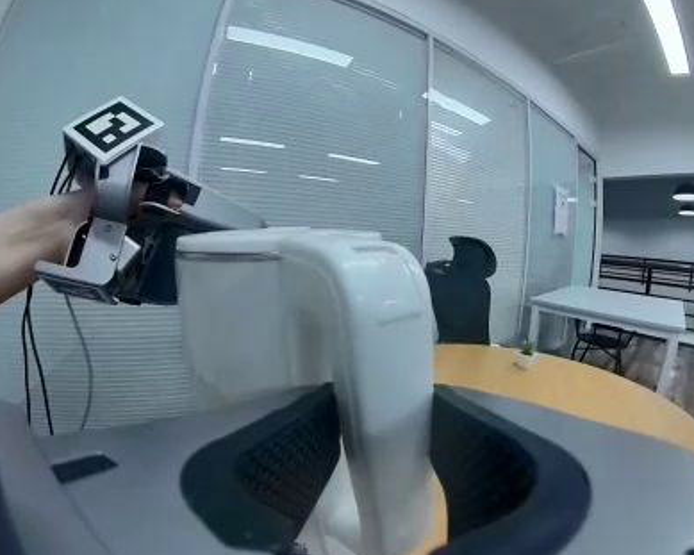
**Question:** What's the distance between the spot at pixel (190, 43) and the spot at pixel (580, 354) (meters)? Answer in JSON.
**Answer:** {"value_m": 3.301}

**Question:** Tell me the distance between the camera and the spot at pixel (307, 159). I need it in meters. Answer in JSON.
**Answer:** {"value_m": 1.080}

**Question:** In this photo, does the spot at pixel (602, 57) lie less than 0.96 m from the point the shot was taken from? Answer in JSON.
**Answer:** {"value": false}

**Question:** How far do you reckon the spot at pixel (307, 159) is from the spot at pixel (602, 57) (meters)? Answer in JSON.
**Answer:** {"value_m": 3.346}

**Question:** Tell me the distance from the viewpoint to the spot at pixel (222, 45). I need it in meters. Answer in JSON.
**Answer:** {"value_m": 0.844}

**Question:** Estimate the true distance between the spot at pixel (222, 45) and the spot at pixel (202, 59). I need it in meters. Answer in JSON.
**Answer:** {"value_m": 0.105}

